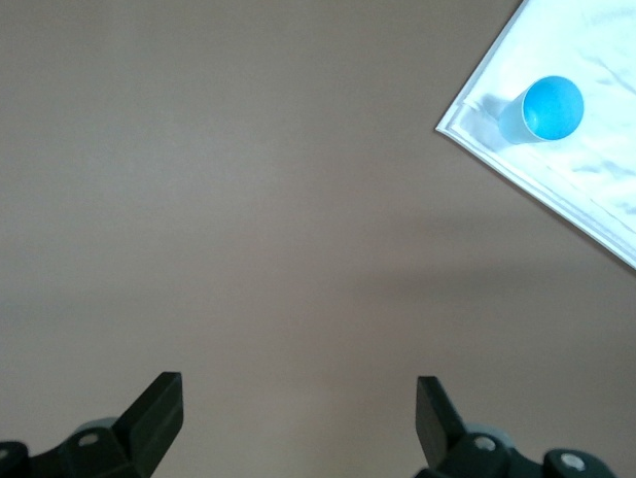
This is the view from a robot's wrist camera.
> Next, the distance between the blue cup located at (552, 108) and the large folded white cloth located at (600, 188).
approx. 0.144 meters
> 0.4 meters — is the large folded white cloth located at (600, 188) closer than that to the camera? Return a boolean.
false
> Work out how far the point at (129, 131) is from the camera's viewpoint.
approx. 0.551 meters
